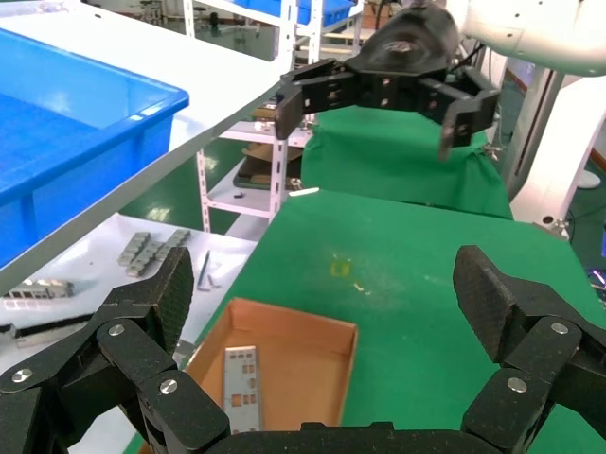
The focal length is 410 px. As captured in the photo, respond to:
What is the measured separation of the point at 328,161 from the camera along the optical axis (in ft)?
4.797

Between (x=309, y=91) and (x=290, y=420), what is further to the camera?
(x=290, y=420)

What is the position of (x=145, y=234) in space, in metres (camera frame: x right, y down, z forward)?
(-0.369, 0.017, 0.955)

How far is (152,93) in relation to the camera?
1.372ft

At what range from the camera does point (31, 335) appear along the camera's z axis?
679 mm

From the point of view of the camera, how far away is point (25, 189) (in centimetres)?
24.9

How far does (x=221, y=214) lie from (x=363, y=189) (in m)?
1.100

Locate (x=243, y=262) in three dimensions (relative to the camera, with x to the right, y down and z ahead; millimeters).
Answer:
(-133, 80, 923)

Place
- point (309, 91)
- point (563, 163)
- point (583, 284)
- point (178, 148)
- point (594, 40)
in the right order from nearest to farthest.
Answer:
point (309, 91) < point (178, 148) < point (594, 40) < point (583, 284) < point (563, 163)

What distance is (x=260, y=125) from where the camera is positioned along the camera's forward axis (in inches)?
66.26

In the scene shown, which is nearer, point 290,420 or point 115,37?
point 290,420

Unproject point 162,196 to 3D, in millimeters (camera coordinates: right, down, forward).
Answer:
(-832, -182, 2419)

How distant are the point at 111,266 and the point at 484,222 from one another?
81.3 centimetres

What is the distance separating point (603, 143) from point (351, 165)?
3.086 metres

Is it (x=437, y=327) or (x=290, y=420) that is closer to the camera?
(x=290, y=420)

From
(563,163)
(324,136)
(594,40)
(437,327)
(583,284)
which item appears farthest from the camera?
(563,163)

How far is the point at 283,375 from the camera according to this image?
53.4 cm

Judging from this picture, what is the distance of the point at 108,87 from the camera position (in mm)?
425

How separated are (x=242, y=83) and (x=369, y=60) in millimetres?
397

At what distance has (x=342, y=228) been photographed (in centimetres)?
84.8

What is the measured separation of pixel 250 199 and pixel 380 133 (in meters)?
0.690

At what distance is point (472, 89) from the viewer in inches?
11.19

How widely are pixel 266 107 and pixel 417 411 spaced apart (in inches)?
58.32
